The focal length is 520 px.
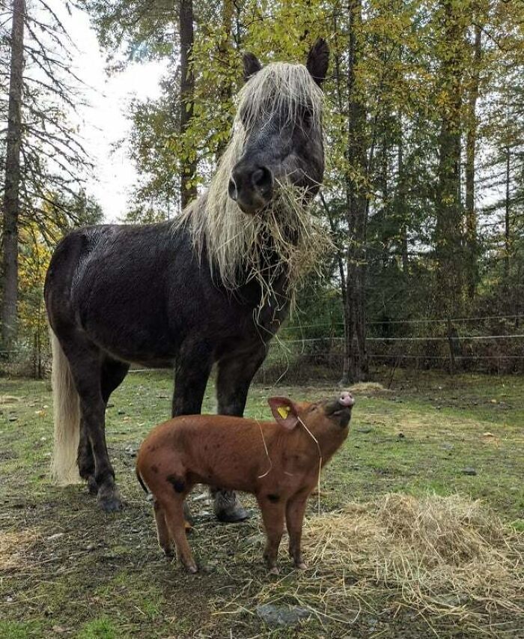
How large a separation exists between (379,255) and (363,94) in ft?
11.5

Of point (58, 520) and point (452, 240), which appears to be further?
point (452, 240)

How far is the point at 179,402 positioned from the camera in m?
2.92

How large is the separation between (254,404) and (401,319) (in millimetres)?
5139

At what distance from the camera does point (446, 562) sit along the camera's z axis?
8.26 feet

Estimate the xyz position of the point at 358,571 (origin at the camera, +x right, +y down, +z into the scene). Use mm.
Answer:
(459, 1192, 2471)

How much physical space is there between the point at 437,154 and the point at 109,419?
9982 millimetres

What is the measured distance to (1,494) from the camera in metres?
3.92

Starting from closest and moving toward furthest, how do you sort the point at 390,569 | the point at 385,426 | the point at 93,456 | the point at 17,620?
the point at 17,620
the point at 390,569
the point at 93,456
the point at 385,426

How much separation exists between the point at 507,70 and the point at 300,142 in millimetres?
13336

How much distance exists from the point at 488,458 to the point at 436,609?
9.95 feet

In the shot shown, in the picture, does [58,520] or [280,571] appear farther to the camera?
[58,520]

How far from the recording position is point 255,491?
242 centimetres

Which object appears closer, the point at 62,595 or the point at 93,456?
the point at 62,595

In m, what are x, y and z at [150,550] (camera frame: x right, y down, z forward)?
(-0.59, 1.24, 2.79)

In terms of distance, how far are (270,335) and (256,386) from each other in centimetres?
797

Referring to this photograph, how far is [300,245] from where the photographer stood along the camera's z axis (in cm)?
280

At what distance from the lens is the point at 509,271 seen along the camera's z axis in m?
12.4

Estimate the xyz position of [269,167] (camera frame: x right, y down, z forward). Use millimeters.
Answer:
(38, -734, 2518)

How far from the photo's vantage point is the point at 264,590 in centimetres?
226

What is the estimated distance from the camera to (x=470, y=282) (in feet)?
40.6

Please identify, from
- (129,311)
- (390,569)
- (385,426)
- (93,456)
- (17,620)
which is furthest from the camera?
(385,426)

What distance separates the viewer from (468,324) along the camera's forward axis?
11.8 m
